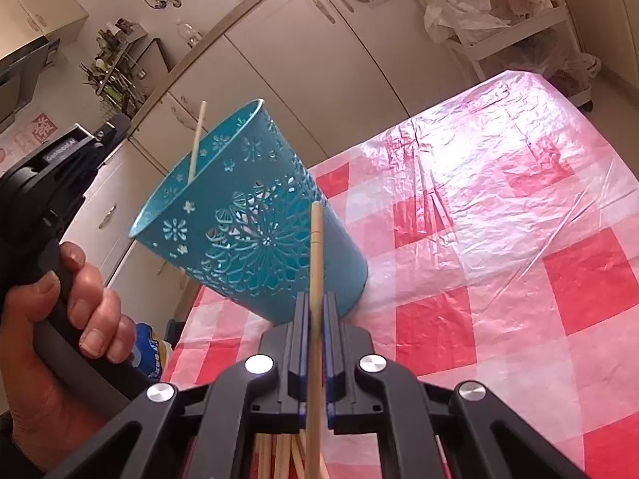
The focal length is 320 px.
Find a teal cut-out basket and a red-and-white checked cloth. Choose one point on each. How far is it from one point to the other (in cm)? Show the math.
Teal cut-out basket: pixel (237, 227), depth ≈ 17.8 cm
Red-and-white checked cloth: pixel (526, 267), depth ≈ 17.1 cm
Gap across the image ≈ 18.2 cm
Depth gap = 17.8 - 17.1 = 0.7 cm
Distance = sqrt(gap across the image^2 + depth gap^2) = sqrt(18.2^2 + 0.7^2) = 18.2 cm
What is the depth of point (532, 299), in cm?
15.5
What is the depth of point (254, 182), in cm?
17.4
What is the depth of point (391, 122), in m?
1.127
